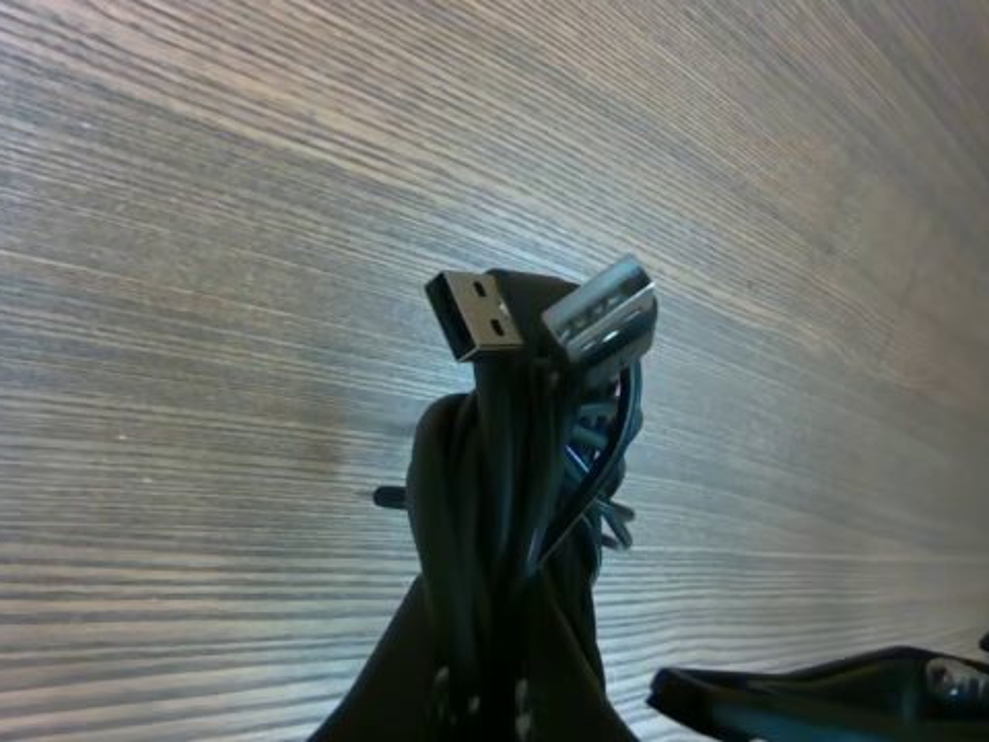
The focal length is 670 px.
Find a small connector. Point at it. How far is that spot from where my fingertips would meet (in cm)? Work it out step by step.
Where the fingertips would meet: pixel (476, 609), depth ≈ 9.5 cm
Small connector: pixel (598, 322), depth ≈ 11.3 cm
Ahead = object depth - fingertip depth = 11.3 - 9.5 = 1.8 cm
Right of the fingertips ≈ 2.0 cm
Down from the fingertips ≈ -4.2 cm
Total distance = √(ahead² + right² + down²) = √(1.8² + 2.0² + (-4.2)²) = 5.0 cm
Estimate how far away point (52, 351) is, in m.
0.171
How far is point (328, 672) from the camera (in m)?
0.243
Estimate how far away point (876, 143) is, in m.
0.348
